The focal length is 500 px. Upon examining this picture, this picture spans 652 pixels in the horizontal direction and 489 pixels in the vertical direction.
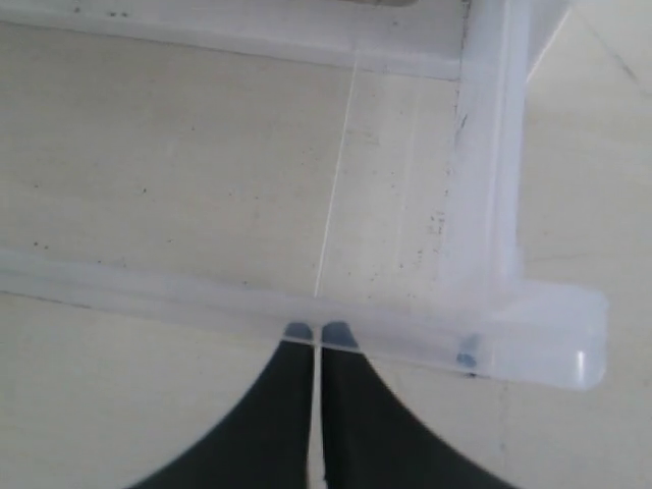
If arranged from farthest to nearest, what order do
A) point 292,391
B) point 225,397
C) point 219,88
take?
point 219,88
point 225,397
point 292,391

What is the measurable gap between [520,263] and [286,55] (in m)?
0.121

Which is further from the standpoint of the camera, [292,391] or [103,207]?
[103,207]

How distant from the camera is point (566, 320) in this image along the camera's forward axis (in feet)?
0.560

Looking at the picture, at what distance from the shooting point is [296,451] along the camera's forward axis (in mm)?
67

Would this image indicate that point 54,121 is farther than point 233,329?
Yes

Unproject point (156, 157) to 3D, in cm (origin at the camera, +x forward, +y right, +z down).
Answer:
(20.1, -6.7, -2.6)

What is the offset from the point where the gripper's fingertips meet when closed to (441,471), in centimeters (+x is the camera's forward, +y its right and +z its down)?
(-5.8, 1.5, -0.1)

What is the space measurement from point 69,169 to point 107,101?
32 millimetres

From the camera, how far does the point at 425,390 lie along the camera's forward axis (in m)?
0.170

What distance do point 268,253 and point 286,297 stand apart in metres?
0.018

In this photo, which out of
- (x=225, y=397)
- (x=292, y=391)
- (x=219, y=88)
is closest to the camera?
(x=292, y=391)

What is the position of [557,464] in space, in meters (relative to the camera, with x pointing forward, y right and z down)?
(0.162, 0.074, 0.077)

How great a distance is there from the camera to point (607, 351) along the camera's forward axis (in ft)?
0.560

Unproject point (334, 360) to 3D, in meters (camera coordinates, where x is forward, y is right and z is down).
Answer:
(0.095, 0.002, 0.026)

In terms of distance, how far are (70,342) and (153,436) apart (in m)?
0.045

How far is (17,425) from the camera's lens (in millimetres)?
174

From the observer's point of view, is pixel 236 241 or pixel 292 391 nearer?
pixel 292 391

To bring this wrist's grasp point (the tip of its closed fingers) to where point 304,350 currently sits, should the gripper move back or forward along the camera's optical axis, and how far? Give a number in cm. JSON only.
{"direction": "back", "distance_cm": 2.1}

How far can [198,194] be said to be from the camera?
0.195 metres

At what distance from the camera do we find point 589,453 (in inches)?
6.38

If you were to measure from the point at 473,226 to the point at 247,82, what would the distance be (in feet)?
0.352

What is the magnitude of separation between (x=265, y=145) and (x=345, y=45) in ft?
0.165

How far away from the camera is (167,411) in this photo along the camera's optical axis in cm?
17.3

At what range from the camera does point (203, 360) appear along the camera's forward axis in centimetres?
17.7

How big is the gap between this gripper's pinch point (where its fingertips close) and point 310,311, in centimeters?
5.9

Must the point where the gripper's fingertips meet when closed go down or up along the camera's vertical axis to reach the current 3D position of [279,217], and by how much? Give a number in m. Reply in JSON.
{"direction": "up", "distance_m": 0.034}
